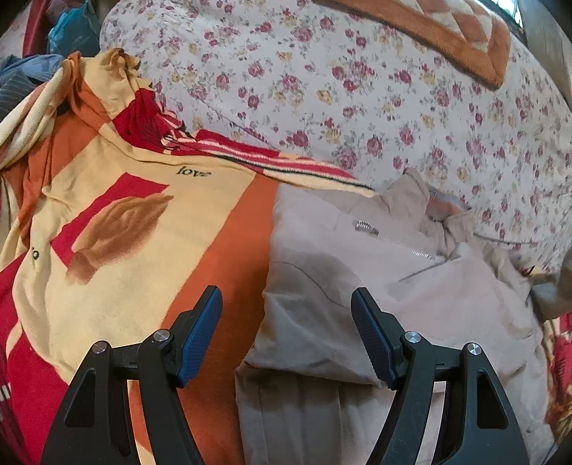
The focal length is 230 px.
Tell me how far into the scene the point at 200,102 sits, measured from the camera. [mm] 317 mm
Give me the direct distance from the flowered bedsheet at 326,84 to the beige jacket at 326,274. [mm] 291 mm
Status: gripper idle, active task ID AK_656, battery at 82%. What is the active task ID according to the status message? The active task ID is AK_656.
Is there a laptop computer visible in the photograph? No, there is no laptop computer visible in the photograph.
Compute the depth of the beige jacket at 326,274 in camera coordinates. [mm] 162 mm
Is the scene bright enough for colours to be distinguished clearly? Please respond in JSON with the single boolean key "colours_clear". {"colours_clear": true}
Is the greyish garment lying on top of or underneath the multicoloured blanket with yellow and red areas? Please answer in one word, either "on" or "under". On
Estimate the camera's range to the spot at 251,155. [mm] 313 mm
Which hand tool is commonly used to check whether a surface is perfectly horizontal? A spirit level
